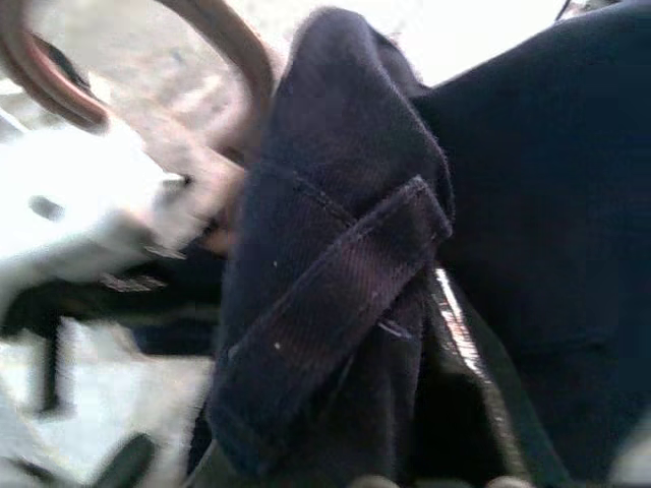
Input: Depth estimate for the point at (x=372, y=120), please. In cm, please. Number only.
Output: 6.8
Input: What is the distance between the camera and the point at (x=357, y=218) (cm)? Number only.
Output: 6.0
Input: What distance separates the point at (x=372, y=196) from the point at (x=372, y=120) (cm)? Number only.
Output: 1.4
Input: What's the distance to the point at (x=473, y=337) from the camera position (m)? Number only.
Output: 0.062
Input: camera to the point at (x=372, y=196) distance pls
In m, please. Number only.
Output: 0.062
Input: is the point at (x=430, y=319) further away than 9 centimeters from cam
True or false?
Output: false
